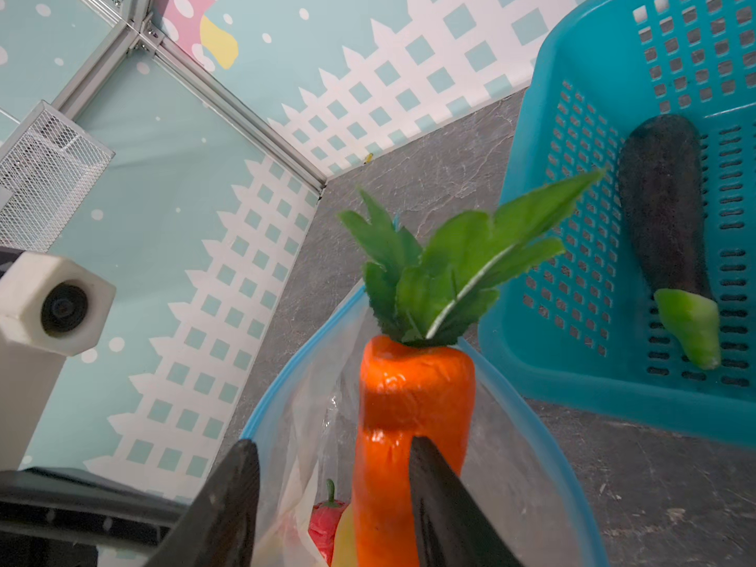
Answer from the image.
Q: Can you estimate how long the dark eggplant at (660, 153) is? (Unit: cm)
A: 14.3
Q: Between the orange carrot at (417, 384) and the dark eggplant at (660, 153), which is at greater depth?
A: dark eggplant
